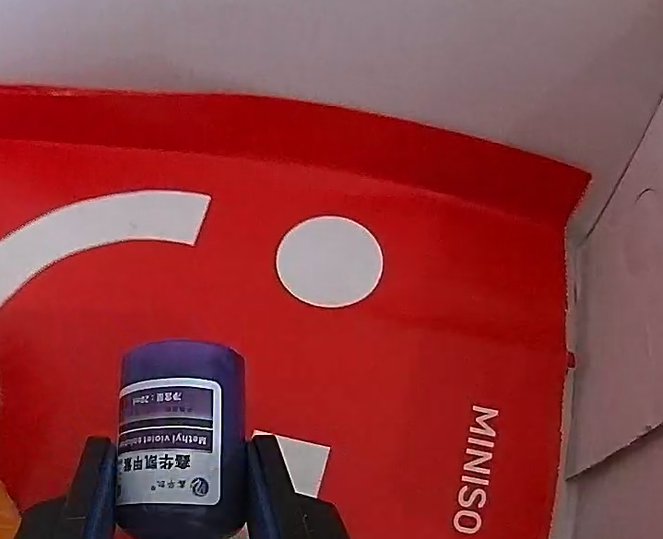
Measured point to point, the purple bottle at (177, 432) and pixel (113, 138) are 12cm apart.
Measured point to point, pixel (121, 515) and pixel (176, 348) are 4cm apart.
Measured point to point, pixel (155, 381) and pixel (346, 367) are 6cm apart.
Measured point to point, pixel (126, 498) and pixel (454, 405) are 9cm apart.
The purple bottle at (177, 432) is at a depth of 10cm.
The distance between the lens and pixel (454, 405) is 15cm.
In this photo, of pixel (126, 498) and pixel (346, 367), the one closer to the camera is pixel (126, 498).
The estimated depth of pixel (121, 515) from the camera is 10cm.
